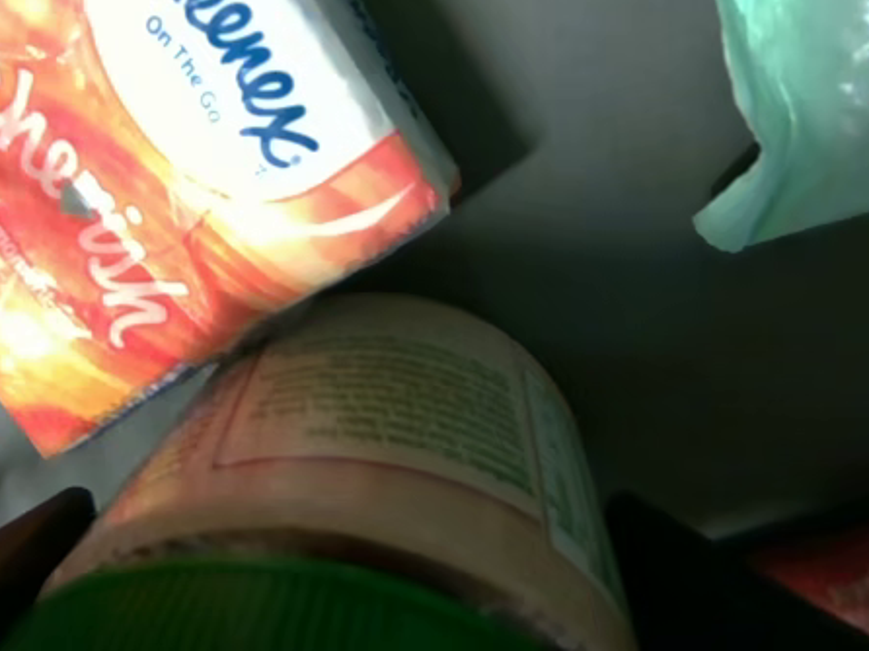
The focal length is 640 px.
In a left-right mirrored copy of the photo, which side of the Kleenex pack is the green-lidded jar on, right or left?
left
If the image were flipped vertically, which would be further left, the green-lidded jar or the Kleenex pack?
the Kleenex pack
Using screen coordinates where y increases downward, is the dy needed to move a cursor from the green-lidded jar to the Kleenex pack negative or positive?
negative
